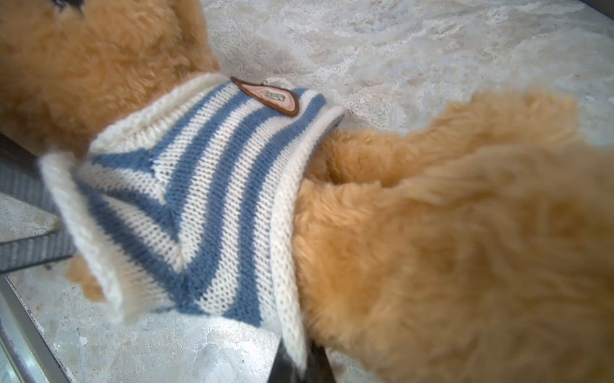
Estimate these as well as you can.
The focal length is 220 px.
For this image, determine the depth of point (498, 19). Point (498, 19) has a depth from the camera of 205 mm.
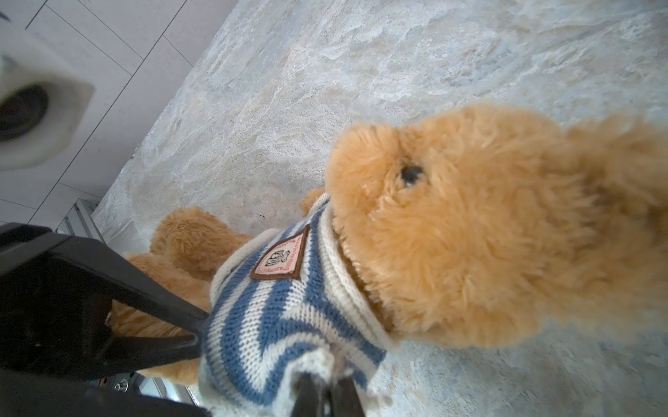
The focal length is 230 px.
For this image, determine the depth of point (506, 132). Point (506, 132) has a depth from the camera of 74 mm.
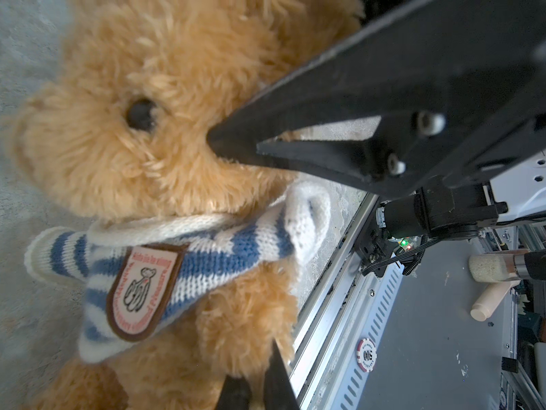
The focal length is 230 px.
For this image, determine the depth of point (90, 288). Point (90, 288) has a depth from the camera of 88 mm.
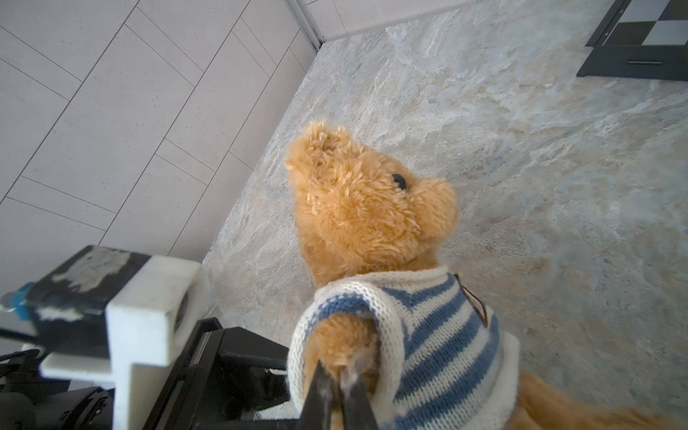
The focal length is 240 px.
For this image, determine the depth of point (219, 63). Point (219, 63) has a depth from the camera of 549 mm.
